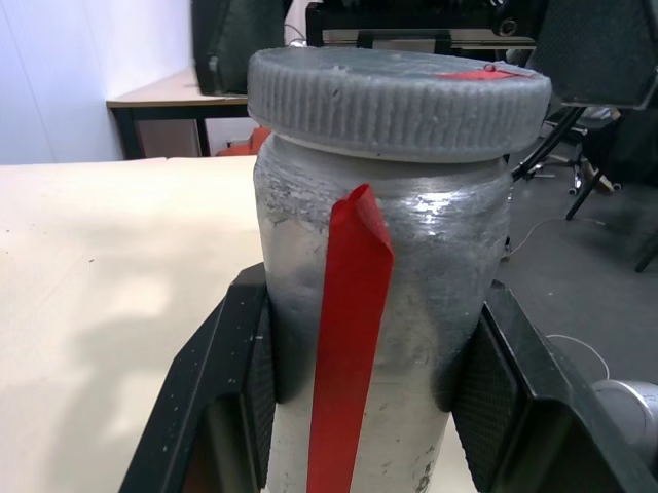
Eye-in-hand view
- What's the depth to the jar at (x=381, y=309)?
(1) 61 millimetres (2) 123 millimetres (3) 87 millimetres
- (1) 61 millimetres
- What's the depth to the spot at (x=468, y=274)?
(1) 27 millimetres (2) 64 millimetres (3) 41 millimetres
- (2) 64 millimetres
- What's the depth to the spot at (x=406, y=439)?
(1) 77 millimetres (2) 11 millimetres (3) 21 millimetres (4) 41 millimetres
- (1) 77 millimetres
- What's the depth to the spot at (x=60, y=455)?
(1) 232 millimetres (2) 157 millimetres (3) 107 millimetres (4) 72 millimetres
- (1) 232 millimetres
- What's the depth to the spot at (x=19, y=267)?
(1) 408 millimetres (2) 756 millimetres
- (1) 408 millimetres
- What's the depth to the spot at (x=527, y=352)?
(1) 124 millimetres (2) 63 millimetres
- (2) 63 millimetres
